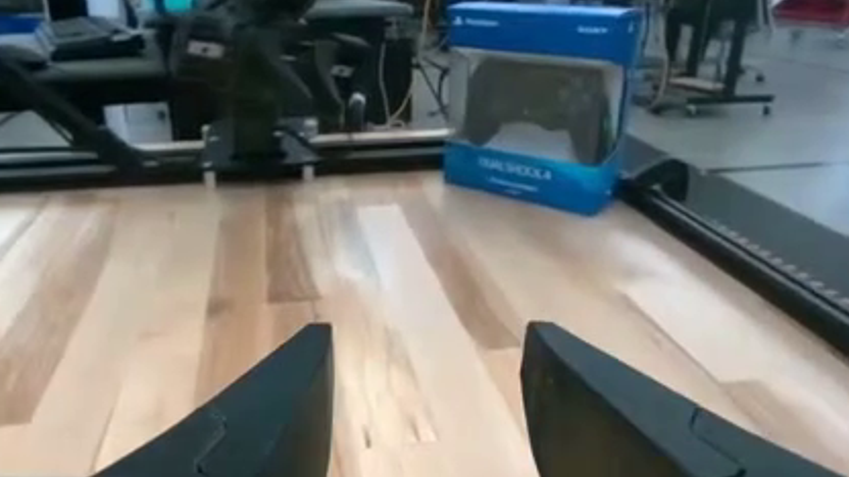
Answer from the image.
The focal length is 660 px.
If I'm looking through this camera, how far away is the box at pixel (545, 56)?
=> 62.2 centimeters.
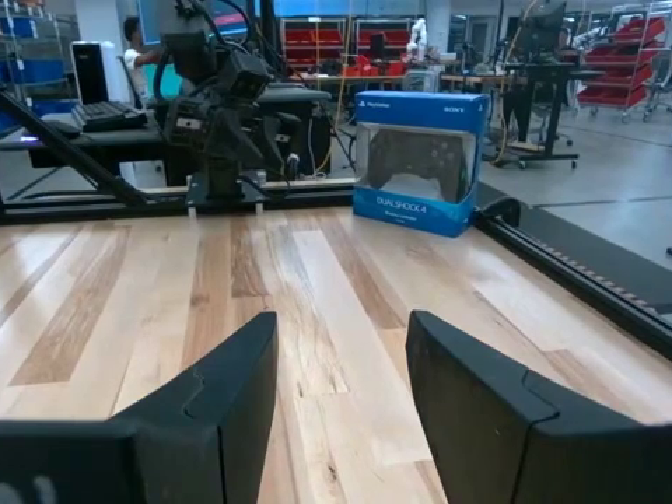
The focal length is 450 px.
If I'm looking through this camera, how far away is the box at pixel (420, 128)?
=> 62.3 centimeters.
